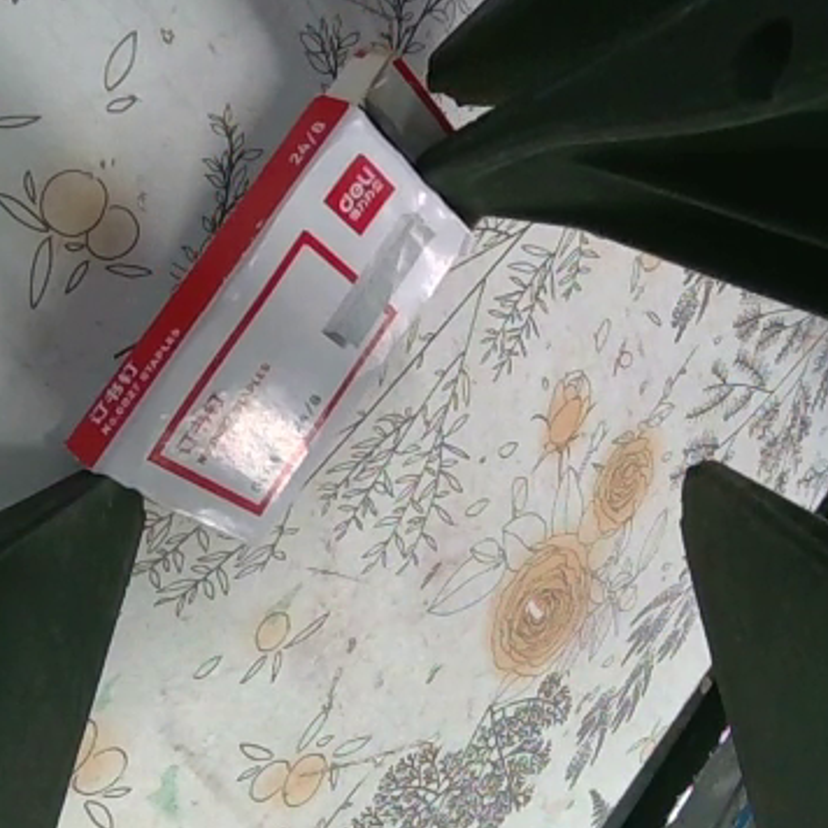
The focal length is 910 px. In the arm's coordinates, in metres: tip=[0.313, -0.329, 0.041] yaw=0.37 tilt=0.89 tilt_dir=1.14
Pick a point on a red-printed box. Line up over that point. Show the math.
Red-printed box: at (324, 261)
Spot straight below the gripper: (341, 444)
Error right in the picture ≈ -0.005 m
Error up in the picture ≈ 0.034 m
Picture right, in the arm's axes = (cos(yaw), sin(yaw)) = (cos(0.37), sin(0.37)) = (0.932, 0.362)
Picture up, in the arm's axes = (-sin(yaw), cos(yaw)) = (-0.362, 0.932)
Move = error right × picture right + error up × picture up = -0.005 × (0.932, 0.362) + 0.034 × (-0.362, 0.932) = (-0.017, 0.030) m
New position = tip + move = (0.313, -0.329) + (-0.017, 0.030) = (0.296, -0.299) m
Distance to move = √((-0.017)² + 0.030²) = 0.034 m
Lined up already (within 0.02 m)? 0.034 ≥ 0.02, so no
